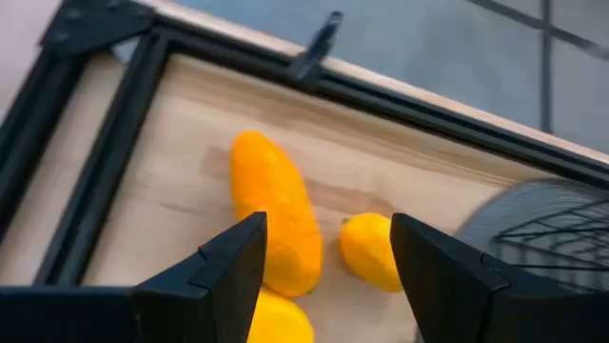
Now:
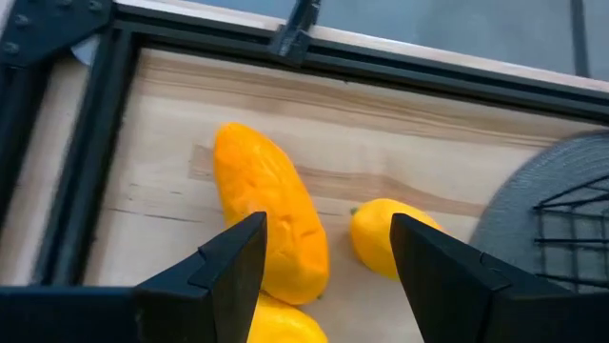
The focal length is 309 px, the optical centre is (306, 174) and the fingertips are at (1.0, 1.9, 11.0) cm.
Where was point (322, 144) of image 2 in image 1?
[323, 160]
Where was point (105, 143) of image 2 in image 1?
[130, 135]
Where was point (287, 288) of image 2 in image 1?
[286, 279]
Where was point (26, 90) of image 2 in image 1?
[65, 77]
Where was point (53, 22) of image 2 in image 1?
[100, 20]
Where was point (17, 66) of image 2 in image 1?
[62, 54]
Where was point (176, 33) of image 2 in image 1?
[208, 47]
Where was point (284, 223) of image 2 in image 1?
[290, 222]
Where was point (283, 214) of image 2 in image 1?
[290, 215]
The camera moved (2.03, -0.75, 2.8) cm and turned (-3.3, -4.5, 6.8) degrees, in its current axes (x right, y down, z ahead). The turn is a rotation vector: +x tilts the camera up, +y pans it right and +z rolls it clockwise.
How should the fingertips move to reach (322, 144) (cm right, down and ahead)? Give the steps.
Match in image 1: (323, 160)
Lens distortion: small
Corrected for the turn = (323, 160) rotated by (3.3, 4.5, -6.8) degrees = (345, 139)
Disparity in x = 345 - 322 = 23 px
Pixels from centre = 345 - 306 = 39 px
Depth = (focal length · move right - pixels from centre · move ahead) / disparity = (309 · 2.03 - 39 · 2.8) / 23 = (627.27 - 109.2) / 23 = 518.07 / 23 = 22.5 cm
Right of the camera = (x - centre x) · depth / focal length = (322 - 306) · 22.5 / 309 = 1.2 cm
Down from the camera = (y - centre y) · depth / focal length = (144 - 174) · 22.5 / 309 = -2.2 cm
Offset = (right, down, depth) - fingertips = (1.2, -2.2, 22.5) - (1.0, 1.9, 11.0) = (0.2, -4.1, 11.5) cm
Would closing now pinch that exact spot? no
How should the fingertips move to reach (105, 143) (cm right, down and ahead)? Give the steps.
Match in image 1: (130, 135)
Lens distortion: small
Corrected for the turn = (130, 135) rotated by (3.3, 4.5, -6.8) degrees = (155, 138)
Disparity in x = 155 - 105 = 50 px
Pixels from centre = 155 - 306 = -151 px
Depth = (focal length · move right - pixels from centre · move ahead) / disparity = (309 · 2.03 - (-151) · 2.8) / 50 = (627.27 - (-422.8)) / 50 = 1050.07 / 50 = 21.0 cm
Right of the camera ≈ -13.9 cm
Down from the camera ≈ -2.1 cm
Offset = (right, down, depth) - fingertips = (-13.9, -2.1, 21.0) - (1.0, 1.9, 11.0) = (-14.9, -4.0, 10.0) cm
Would closing now pinch that exact spot? no
